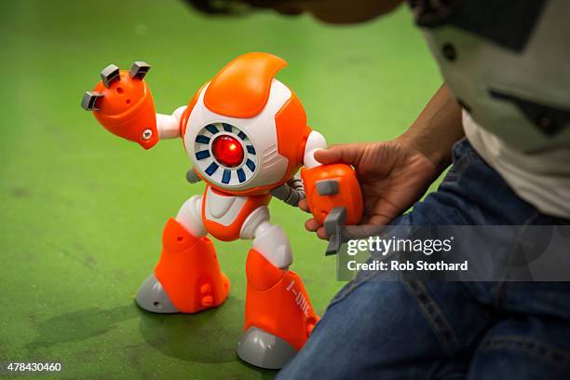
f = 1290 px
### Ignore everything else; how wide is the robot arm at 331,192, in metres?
Around 0.06 m.

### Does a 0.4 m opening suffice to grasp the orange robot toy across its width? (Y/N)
Y.

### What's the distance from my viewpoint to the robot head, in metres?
Around 1.47 m.

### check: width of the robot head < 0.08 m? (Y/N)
N.

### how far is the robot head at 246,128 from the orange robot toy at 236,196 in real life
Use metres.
Around 0.10 m.

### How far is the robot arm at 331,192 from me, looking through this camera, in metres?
Around 1.44 m.

